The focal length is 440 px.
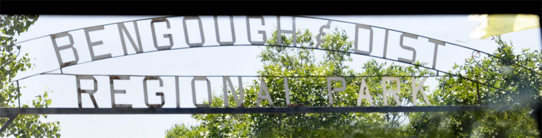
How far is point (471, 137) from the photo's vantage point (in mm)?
9398

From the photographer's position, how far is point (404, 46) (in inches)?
209

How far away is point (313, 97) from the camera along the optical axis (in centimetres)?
1252

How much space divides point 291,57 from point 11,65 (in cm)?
963

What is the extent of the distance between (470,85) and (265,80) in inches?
206

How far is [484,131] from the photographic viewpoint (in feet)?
30.7

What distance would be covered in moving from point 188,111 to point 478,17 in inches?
113

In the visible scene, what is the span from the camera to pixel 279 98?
12.1m

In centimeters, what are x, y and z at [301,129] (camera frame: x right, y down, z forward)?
(81, 163, 1181)

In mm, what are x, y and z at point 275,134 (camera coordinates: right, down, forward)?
(112, 1812, 12062)

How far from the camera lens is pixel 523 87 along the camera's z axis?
28.1 ft

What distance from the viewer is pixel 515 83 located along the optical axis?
8781mm

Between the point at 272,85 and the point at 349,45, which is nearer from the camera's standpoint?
the point at 272,85

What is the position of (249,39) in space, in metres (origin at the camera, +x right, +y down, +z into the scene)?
(-0.27, -0.36, 5.31)

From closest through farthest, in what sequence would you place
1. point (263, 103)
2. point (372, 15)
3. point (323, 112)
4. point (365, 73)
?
point (372, 15) → point (323, 112) → point (263, 103) → point (365, 73)

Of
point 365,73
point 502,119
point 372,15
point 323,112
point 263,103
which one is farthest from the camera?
point 365,73

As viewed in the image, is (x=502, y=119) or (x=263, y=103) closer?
(x=502, y=119)

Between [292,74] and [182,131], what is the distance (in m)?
6.39

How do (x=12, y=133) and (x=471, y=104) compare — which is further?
(x=471, y=104)

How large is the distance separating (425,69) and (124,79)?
590 inches

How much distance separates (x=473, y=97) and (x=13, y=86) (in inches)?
361

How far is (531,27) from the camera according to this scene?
15.2ft

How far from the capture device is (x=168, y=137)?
17547 millimetres
